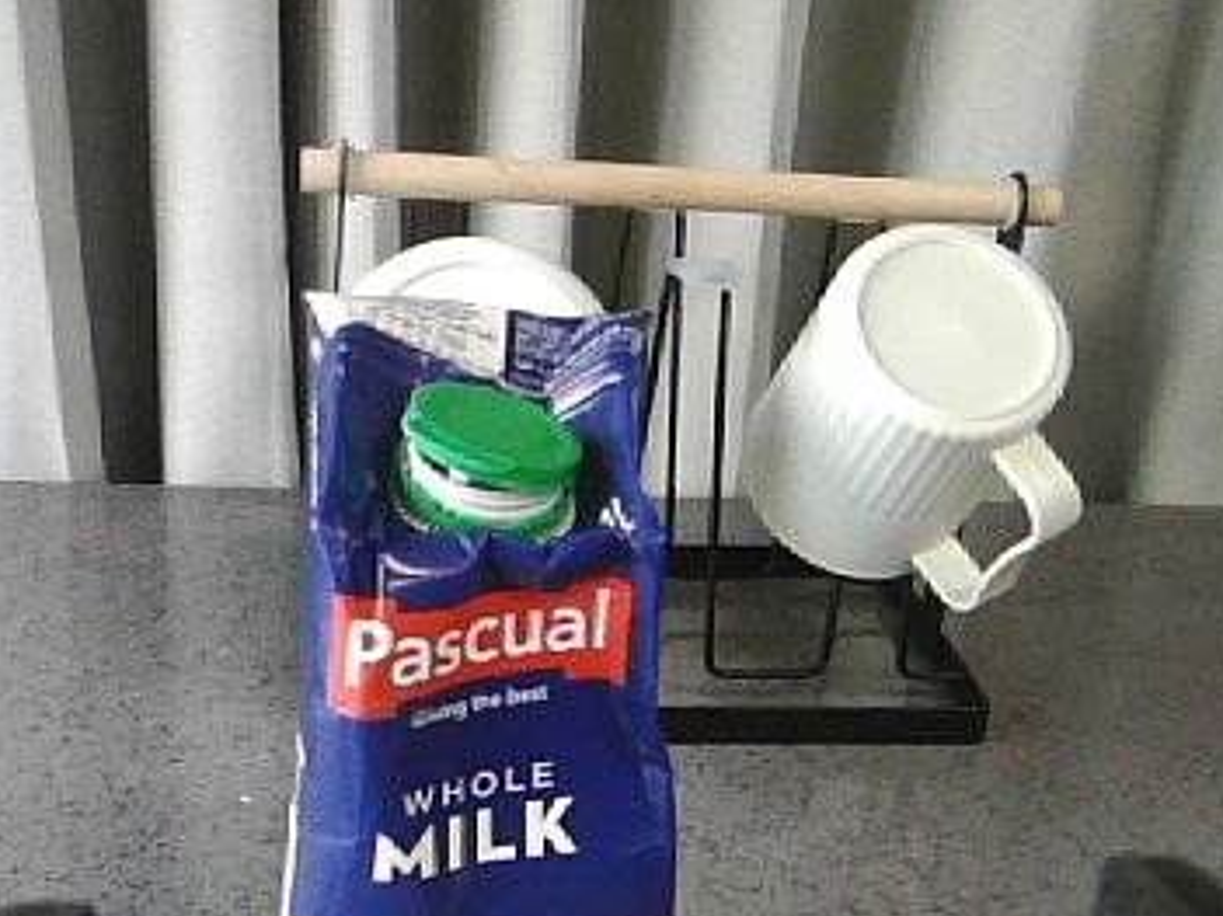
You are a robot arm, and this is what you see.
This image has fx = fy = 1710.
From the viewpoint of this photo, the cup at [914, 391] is 50 cm away.
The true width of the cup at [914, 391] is 10 cm.
